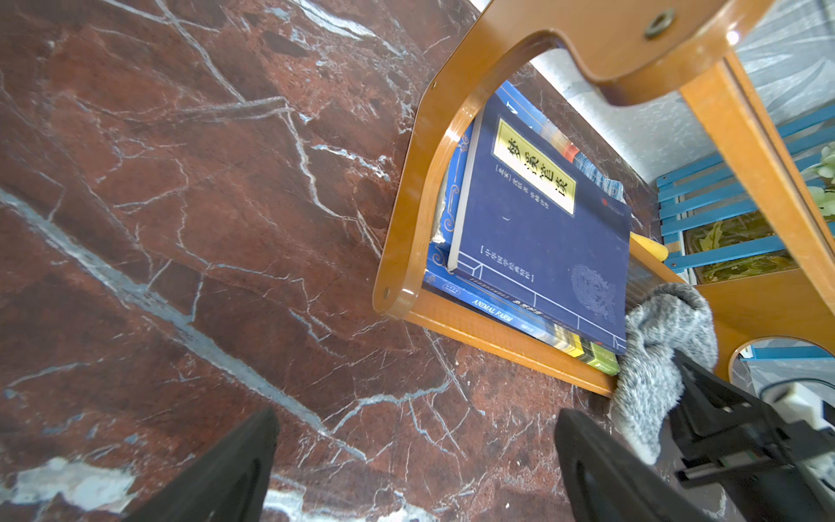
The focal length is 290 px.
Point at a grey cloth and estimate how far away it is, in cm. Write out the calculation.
Pixel: (671, 321)
Edge pixels: (616, 428), (699, 294)
Span in pixels = √((699 − 616)² + (428 − 294)²) = 158 px
Real span ≈ 15.0 cm
Depth = focal length × real span / span in pixels = 290 × 15.0 / 158 = 27.5 cm
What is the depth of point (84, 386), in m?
0.109
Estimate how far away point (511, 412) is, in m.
0.217
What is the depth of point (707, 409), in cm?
25.1
